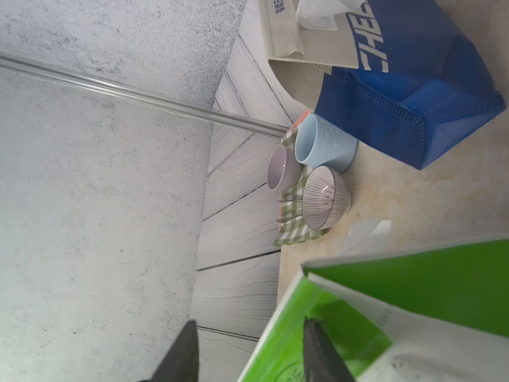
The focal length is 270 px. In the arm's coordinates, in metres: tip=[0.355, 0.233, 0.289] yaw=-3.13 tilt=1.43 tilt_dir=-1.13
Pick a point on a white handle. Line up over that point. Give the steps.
White handle: at (323, 12)
Going straight down, the gripper lands at: (270, 326)
Offset right in the picture ≈ 0.015 m
Offset up in the picture ≈ 0.243 m
Picture right, in the arm's axes = (cos(yaw), sin(yaw)) = (cos(-3.13), sin(-3.13)) = (-1.000, -0.012)
Picture up, in the arm's axes = (-sin(yaw), cos(yaw)) = (0.012, -1.000)
Move = offset right × picture right + offset up × picture up = 0.015 × (-1.000, -0.012) + 0.243 × (0.012, -1.000) = (-0.012, -0.243) m
New position = tip + move = (0.355, 0.233) + (-0.012, -0.243) = (0.343, -0.010) m
Distance to move = √((-0.012)² + (-0.243)²) = 0.243 m
Lined up before moving (within 0.02 m)? 0.243 ≥ 0.02, so no
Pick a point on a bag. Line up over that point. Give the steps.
Bag: at (371, 55)
Going straight down, the gripper lands at: (270, 326)
Offset right in the picture ≈ 0.009 m
Offset up in the picture ≈ 0.212 m
Picture right, in the arm's axes = (cos(yaw), sin(yaw)) = (cos(-3.13), sin(-3.13)) = (-1.000, -0.012)
Picture up, in the arm's axes = (-sin(yaw), cos(yaw)) = (0.012, -1.000)
Move = offset right × picture right + offset up × picture up = 0.009 × (-1.000, -0.012) + 0.212 × (0.012, -1.000) = (-0.006, -0.212) m
New position = tip + move = (0.355, 0.233) + (-0.006, -0.212) = (0.349, 0.021) m
Distance to move = √((-0.006)² + (-0.212)²) = 0.212 m
Lined up before moving (within 0.02 m)? 0.212 ≥ 0.02, so no
